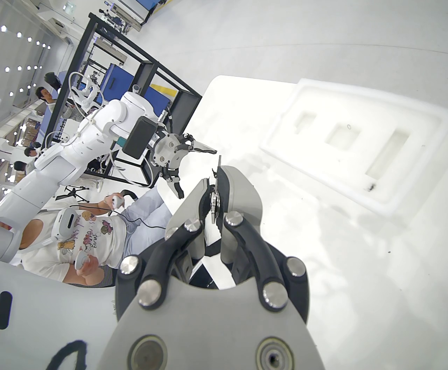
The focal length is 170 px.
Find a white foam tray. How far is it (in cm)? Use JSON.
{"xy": [355, 139], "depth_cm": 31.8}
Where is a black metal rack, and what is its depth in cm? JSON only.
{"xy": [187, 99], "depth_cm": 121.2}
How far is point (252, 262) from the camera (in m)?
0.070
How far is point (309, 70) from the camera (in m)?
1.042
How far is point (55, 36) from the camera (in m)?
3.652
